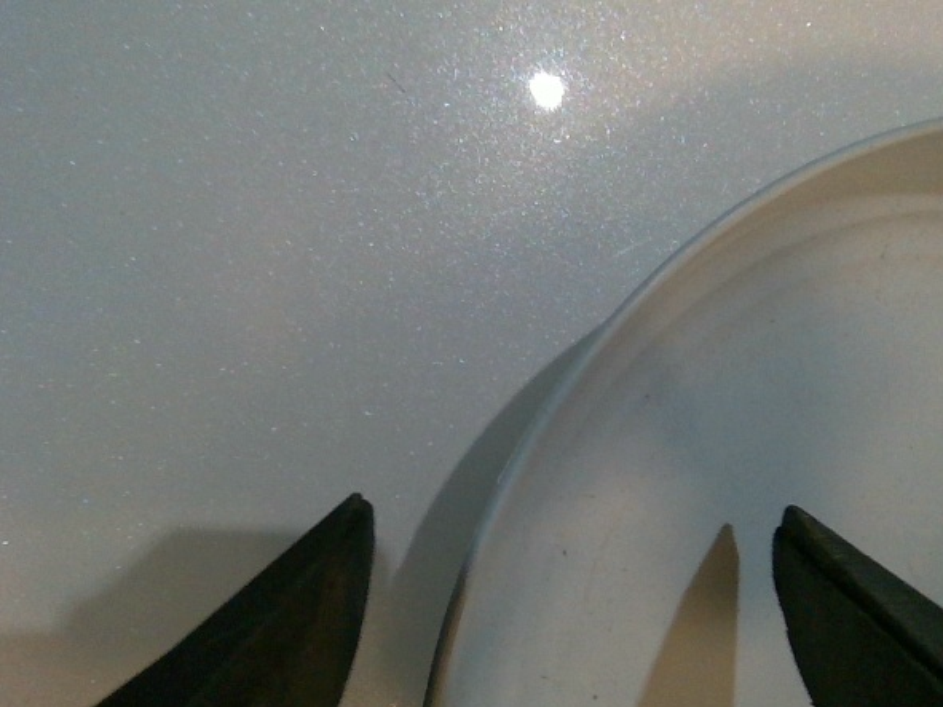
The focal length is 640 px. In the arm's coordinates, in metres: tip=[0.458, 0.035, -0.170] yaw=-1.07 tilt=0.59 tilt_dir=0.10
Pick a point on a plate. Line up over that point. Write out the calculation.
Plate: pixel (830, 351)
Spot straight below the gripper: (561, 523)
Error right in the image ~ 0.049 m
Error up in the image ~ 0.030 m
Image right, in the arm's axes = (cos(yaw), sin(yaw)) = (cos(-1.07), sin(-1.07)) = (0.480, -0.877)
Image up, in the arm's axes = (-sin(yaw), cos(yaw)) = (0.877, 0.480)
Move = error right * image right + error up * image up = 0.049 * (0.480, -0.877) + 0.030 * (0.877, 0.480) = (0.050, -0.029) m
Goal = tip + move = (0.458, 0.035) + (0.050, -0.029) = (0.508, 0.006) m
Length of the move = sqrt(0.050**2 + (-0.029)**2) = 0.058 m
Already lined up (within 0.02 m)? 0.058 >= 0.02, so no
